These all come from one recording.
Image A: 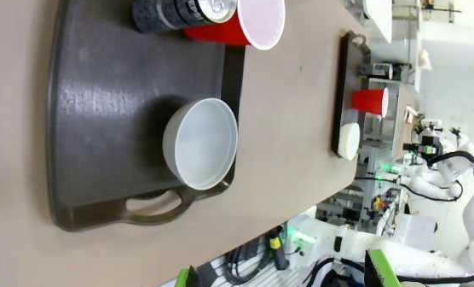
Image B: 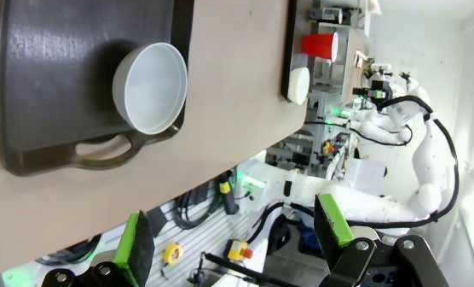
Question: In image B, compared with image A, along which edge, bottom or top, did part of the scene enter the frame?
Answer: bottom

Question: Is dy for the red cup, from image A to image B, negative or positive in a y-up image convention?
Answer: positive

